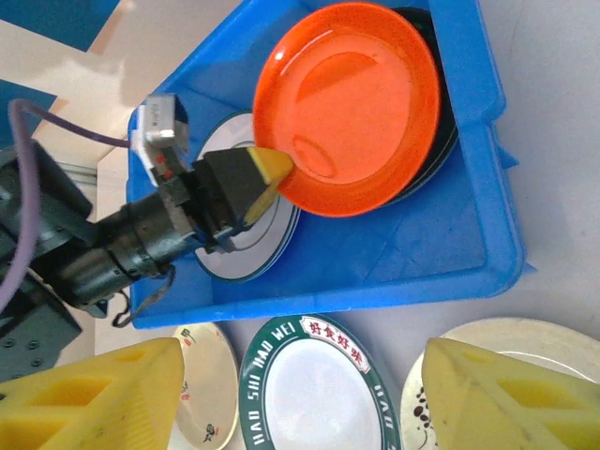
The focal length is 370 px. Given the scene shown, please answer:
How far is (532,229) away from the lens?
0.225 meters

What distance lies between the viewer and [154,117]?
277mm

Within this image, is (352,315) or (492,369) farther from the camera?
(352,315)

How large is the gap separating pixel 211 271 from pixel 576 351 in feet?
1.035

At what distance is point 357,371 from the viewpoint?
0.964 feet

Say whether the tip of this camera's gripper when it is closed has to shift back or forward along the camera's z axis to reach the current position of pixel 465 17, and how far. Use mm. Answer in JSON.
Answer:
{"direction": "forward", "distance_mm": 74}

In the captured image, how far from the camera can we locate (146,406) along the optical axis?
0.243ft

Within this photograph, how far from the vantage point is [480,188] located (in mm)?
158

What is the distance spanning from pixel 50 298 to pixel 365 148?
0.239 metres

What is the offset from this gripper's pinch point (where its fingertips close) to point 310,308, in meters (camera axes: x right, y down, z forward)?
(0.006, 0.016, 0.122)

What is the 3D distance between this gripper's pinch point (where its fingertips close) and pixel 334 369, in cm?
23.8

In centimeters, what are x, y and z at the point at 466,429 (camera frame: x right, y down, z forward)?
(3.3, 4.0, 7.1)

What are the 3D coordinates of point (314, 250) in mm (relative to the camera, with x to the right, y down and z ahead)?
(15, 24, 341)

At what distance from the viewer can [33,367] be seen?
0.782ft

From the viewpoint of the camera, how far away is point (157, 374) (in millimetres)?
79

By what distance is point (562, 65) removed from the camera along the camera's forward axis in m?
0.222

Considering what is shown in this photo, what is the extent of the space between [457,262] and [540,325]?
6.2 centimetres

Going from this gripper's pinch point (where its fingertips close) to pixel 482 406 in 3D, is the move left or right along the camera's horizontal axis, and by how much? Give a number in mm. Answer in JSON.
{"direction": "right", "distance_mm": 32}

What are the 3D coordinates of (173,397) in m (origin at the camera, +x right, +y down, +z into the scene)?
(-0.030, 0.042, 0.089)

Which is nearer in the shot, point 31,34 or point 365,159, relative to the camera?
point 365,159

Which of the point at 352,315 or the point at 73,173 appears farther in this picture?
the point at 73,173

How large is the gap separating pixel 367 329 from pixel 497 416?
246 mm

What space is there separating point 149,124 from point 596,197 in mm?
294

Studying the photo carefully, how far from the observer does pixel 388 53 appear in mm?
255

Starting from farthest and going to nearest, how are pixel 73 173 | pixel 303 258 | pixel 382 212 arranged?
pixel 73 173 > pixel 303 258 > pixel 382 212

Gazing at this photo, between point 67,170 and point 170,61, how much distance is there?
43.1cm

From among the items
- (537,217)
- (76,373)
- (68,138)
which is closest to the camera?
(76,373)
